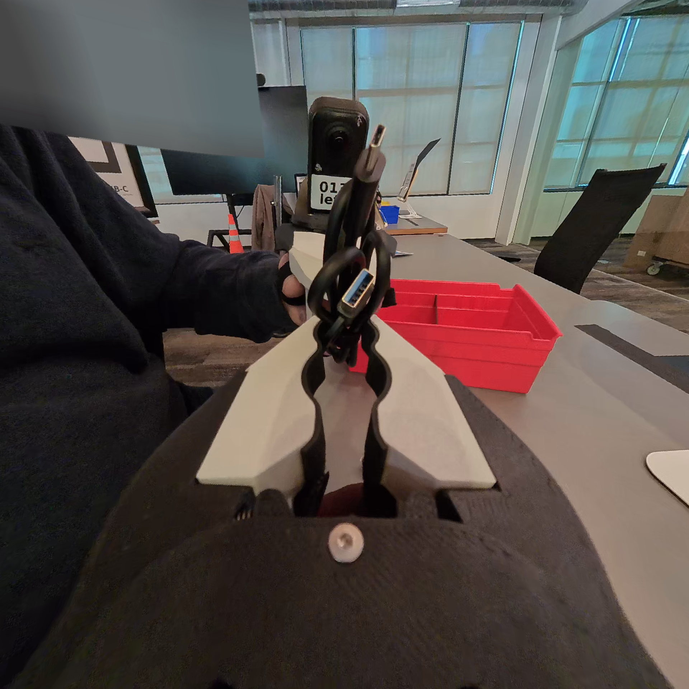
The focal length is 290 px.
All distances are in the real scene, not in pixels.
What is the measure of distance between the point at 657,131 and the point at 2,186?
6.881m

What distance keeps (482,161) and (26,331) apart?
5.789 meters

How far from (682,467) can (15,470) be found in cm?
56.0

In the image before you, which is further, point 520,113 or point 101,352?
point 520,113

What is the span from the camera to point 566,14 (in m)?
3.530

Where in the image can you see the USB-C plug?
(376,140)

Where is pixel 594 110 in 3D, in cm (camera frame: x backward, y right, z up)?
(-410.6, 355.6, 332.1)

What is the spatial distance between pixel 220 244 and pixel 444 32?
13.857 ft

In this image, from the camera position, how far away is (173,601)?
0.043 m

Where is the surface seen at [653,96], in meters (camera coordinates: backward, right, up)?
(-4.014, 4.288, 3.441)

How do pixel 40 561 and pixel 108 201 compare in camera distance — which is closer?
pixel 40 561

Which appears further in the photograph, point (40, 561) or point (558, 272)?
point (558, 272)

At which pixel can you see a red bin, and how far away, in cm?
[466, 357], 40.4 cm

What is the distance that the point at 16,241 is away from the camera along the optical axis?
201mm

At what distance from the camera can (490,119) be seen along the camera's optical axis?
14.237 ft

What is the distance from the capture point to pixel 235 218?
345.4 centimetres

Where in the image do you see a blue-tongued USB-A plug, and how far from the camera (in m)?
(356, 294), 0.107 m

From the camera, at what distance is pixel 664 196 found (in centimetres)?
300.1

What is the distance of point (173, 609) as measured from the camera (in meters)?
0.042

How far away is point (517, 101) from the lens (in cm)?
420.3
